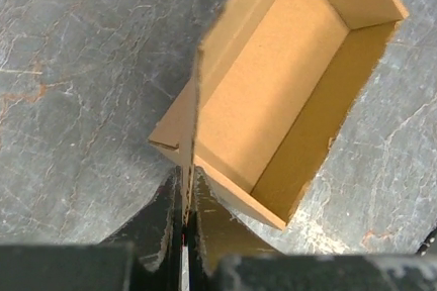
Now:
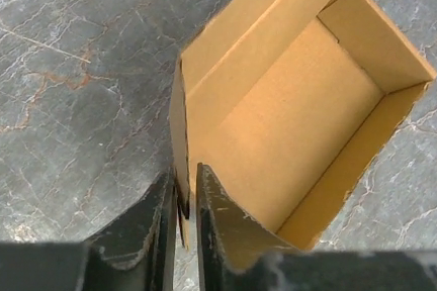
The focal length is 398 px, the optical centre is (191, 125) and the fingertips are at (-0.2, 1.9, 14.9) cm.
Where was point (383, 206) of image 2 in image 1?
[361, 127]
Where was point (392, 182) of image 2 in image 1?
[364, 101]
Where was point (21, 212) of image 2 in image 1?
[18, 225]
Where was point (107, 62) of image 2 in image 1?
[57, 68]
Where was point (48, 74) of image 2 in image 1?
[6, 95]
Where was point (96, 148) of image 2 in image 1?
[69, 149]
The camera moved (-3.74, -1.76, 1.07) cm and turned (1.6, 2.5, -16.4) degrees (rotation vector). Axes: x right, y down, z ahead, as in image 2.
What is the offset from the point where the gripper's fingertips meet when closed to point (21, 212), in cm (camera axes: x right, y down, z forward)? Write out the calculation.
In image 1: (18, 225)
Lens distortion: small
Without the rotation = (18, 225) rotated by (-1.6, -2.5, 16.4) degrees = (-28, 182)
Parallax in x = -28 − 21 = -49 px
Pixels from centre = -28 − 191 = -219 px
Depth = (focal length × move right − pixels from centre × move ahead) / parallax = (398 × (-3.74) − (-219) × 1.07) / (-49) = (-1488.52 − (-234.33)) / (-49) = -1254.19 / (-49) = 25.6 cm
Right of the camera = (x − centre x) × depth / focal length = (21 − 191) × 25.6 / 398 = -10.9 cm
Down from the camera = (y − centre y) × depth / focal length = (212 − 125) × 25.6 / 398 = 5.6 cm
Offset = (right, down, depth) − fingertips = (-10.9, 5.6, 25.6) − (-0.2, 1.9, 14.9) = (-10.7, 3.7, 10.7) cm
Between the fingers? no
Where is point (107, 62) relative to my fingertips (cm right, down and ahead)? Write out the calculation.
In image 1: (57, 68)
Lens distortion: small
Without the rotation = (57, 68) rotated by (-1.6, -2.5, 16.4) degrees = (59, 40)
Parallax in x = 59 − 107 = -48 px
Pixels from centre = 59 − 191 = -132 px
Depth = (focal length × move right − pixels from centre × move ahead) / parallax = (398 × (-3.74) − (-132) × 1.07) / (-48) = (-1488.52 − (-141.24)) / (-48) = -1347.28 / (-48) = 28.1 cm
Right of the camera = (x − centre x) × depth / focal length = (107 − 191) × 28.1 / 398 = -5.9 cm
Down from the camera = (y − centre y) × depth / focal length = (62 − 125) × 28.1 / 398 = -4.4 cm
Offset = (right, down, depth) − fingertips = (-5.9, -4.4, 28.1) − (-0.2, 1.9, 14.9) = (-5.7, -6.3, 13.2) cm
Between the fingers? no
